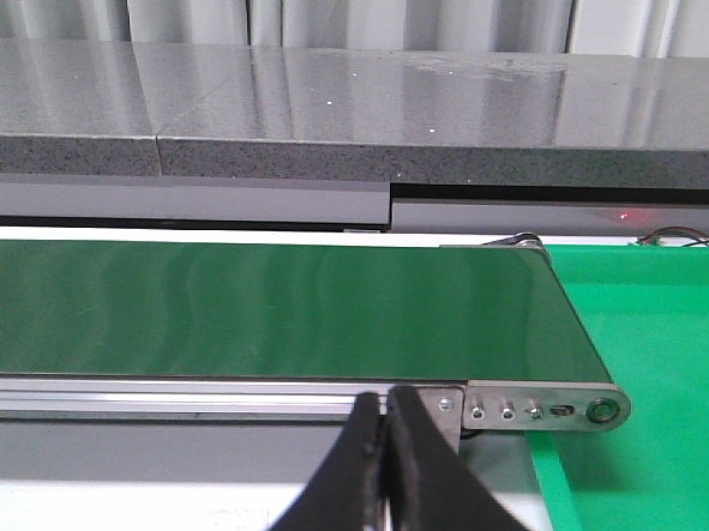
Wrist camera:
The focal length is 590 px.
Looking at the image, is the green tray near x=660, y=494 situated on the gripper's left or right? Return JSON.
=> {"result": "right"}
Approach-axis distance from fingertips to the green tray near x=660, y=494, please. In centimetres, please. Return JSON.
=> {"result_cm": 15.9}
